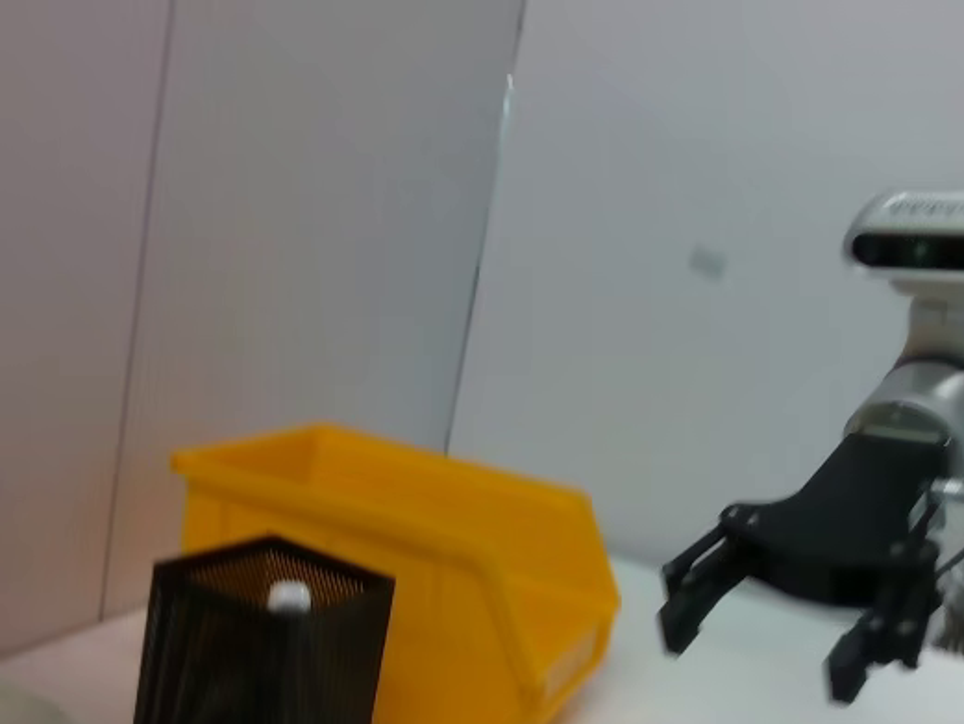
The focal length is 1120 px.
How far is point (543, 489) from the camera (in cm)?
65.7
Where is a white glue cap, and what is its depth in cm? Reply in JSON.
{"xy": [289, 597], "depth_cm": 44.0}
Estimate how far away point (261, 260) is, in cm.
70.2
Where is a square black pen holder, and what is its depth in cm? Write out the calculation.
Pixel: (256, 693)
Edges: (139, 678), (370, 719)
Span in the image = sqrt((370 - 139)^2 + (719 - 678)^2) = 235 px
Actual span: about 9.7 cm
Distance from the camera = focal length * actual span / span in the image = 1120 * 9.7 / 235 = 46.2 cm
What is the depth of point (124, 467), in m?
0.635
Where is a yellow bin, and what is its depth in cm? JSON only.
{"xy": [494, 556], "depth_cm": 53.6}
